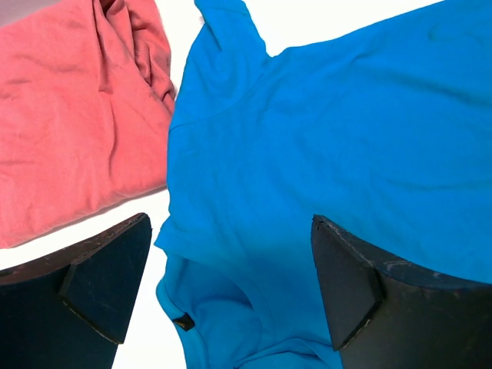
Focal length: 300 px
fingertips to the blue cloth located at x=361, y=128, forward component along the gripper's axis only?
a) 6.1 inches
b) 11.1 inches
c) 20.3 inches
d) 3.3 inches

a

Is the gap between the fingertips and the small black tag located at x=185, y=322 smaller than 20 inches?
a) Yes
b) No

a

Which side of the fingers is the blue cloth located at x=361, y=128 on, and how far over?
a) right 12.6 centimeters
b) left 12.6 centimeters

a

